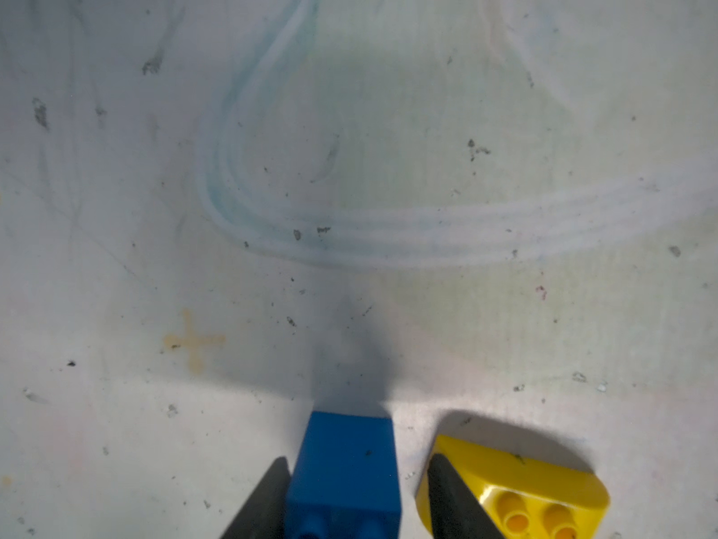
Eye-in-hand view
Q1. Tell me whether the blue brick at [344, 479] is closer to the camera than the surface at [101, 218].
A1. Yep.

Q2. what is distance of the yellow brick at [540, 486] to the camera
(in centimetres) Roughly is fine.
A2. 10

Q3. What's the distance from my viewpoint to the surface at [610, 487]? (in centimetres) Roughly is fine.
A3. 11

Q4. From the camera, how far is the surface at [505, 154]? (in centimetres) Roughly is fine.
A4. 10

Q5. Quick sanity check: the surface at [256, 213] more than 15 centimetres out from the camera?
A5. Nope.

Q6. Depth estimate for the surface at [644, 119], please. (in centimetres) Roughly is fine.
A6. 10

